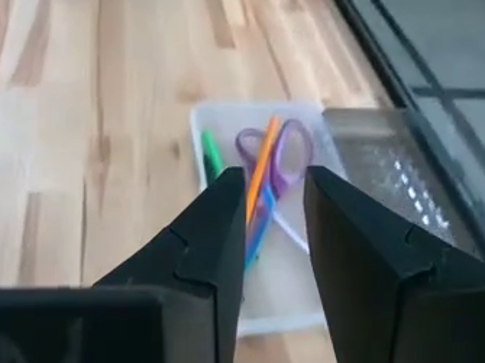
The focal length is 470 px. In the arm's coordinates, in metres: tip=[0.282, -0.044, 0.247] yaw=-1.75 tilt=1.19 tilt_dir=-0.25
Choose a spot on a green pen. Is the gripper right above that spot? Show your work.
Green pen: pixel (212, 159)
Going straight down, the gripper lands: below the image
Offset right in the image ≈ 0.006 m
Offset up in the image ≈ 0.221 m
Image right, in the arm's axes = (cos(yaw), sin(yaw)) = (cos(-1.75), sin(-1.75)) = (-0.178, -0.984)
Image up, in the arm's axes = (-sin(yaw), cos(yaw)) = (0.984, -0.178)
Move = offset right × image right + offset up × image up = 0.006 × (-0.178, -0.984) + 0.221 × (0.984, -0.178) = (0.216, -0.045) m
Target = tip + move = (0.282, -0.044) + (0.216, -0.045) = (0.498, -0.089) m
Length of the move = √(0.216² + (-0.045)²) = 0.221 m
Lined up (within 0.02 m)? 0.221 ≥ 0.02, so no
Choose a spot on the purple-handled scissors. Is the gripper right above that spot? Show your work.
Purple-handled scissors: pixel (293, 148)
Going straight down, the gripper lands: below the image
Offset right in the image ≈ 0.086 m
Offset up in the image ≈ 0.253 m
Image right, in the arm's axes = (cos(yaw), sin(yaw)) = (cos(-1.75), sin(-1.75)) = (-0.178, -0.984)
Image up, in the arm's axes = (-sin(yaw), cos(yaw)) = (0.984, -0.178)
Move = offset right × image right + offset up × image up = 0.086 × (-0.178, -0.984) + 0.253 × (0.984, -0.178) = (0.234, -0.130) m
Target = tip + move = (0.282, -0.044) + (0.234, -0.130) = (0.516, -0.174) m
Length of the move = √(0.234² + (-0.130)²) = 0.268 m
Lined up (within 0.02 m)? 0.268 ≥ 0.02, so no
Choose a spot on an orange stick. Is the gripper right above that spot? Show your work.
Orange stick: pixel (274, 120)
Going straight down, the gripper lands: below the image
Offset right in the image ≈ 0.064 m
Offset up in the image ≈ 0.271 m
Image right, in the arm's axes = (cos(yaw), sin(yaw)) = (cos(-1.75), sin(-1.75)) = (-0.178, -0.984)
Image up, in the arm's axes = (-sin(yaw), cos(yaw)) = (0.984, -0.178)
Move = offset right × image right + offset up × image up = 0.064 × (-0.178, -0.984) + 0.271 × (0.984, -0.178) = (0.255, -0.111) m
Target = tip + move = (0.282, -0.044) + (0.255, -0.111) = (0.537, -0.155) m
Length of the move = √(0.255² + (-0.111)²) = 0.278 m
Lined up (within 0.02 m)? 0.278 ≥ 0.02, so no
